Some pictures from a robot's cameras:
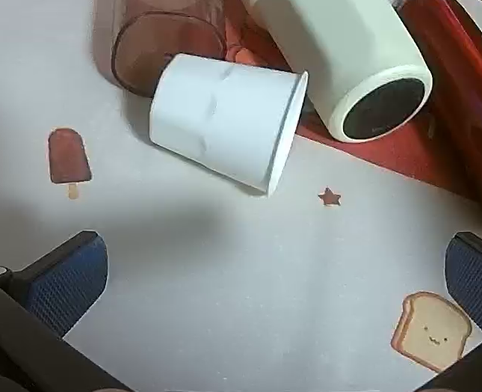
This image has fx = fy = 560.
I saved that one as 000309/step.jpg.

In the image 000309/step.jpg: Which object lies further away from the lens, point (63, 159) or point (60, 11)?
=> Point (60, 11).
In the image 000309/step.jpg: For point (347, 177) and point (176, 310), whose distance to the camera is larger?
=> Point (347, 177).
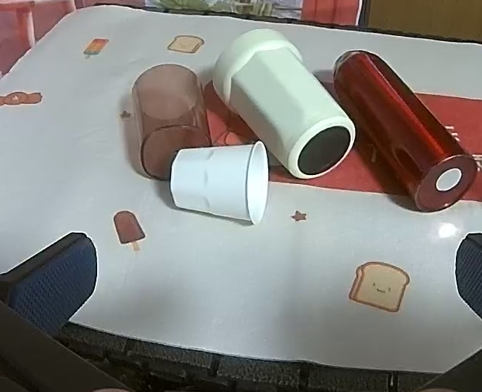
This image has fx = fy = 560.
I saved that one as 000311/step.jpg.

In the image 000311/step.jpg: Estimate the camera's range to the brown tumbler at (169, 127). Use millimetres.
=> 462 millimetres.
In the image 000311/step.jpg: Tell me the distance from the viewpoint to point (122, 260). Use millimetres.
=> 426 millimetres.
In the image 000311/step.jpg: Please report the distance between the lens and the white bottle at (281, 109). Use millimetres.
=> 471 millimetres.
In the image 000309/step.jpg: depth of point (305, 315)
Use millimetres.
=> 255 millimetres.
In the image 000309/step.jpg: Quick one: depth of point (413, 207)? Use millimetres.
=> 316 millimetres.
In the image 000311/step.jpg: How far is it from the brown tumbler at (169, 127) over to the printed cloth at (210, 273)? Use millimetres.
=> 128 millimetres.
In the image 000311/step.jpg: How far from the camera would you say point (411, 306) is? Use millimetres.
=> 396 millimetres.
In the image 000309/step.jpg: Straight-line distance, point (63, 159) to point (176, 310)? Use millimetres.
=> 96 millimetres.
